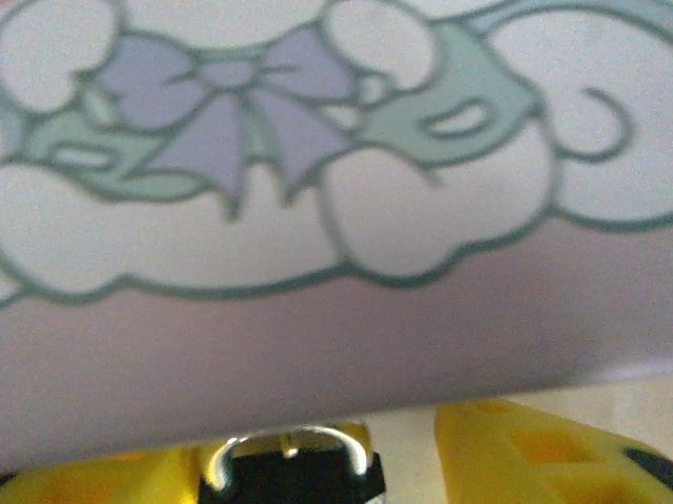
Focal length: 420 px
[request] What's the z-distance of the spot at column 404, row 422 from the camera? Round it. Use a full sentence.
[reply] The estimated depth of the spot at column 404, row 422 from the camera is 10 centimeters.
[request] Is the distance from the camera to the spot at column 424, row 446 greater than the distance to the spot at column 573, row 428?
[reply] yes
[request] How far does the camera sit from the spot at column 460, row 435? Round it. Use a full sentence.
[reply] The estimated depth of the spot at column 460, row 435 from the camera is 8 centimeters.
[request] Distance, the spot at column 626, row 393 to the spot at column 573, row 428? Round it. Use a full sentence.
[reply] The spot at column 626, row 393 and the spot at column 573, row 428 are 4 centimeters apart.
